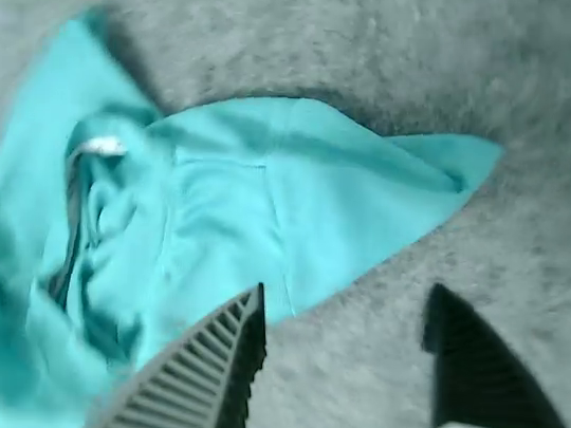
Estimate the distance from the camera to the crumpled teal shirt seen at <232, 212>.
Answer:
20.7 cm.
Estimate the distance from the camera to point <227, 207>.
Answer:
20.7 cm.
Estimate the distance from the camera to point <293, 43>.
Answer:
19.7 cm.
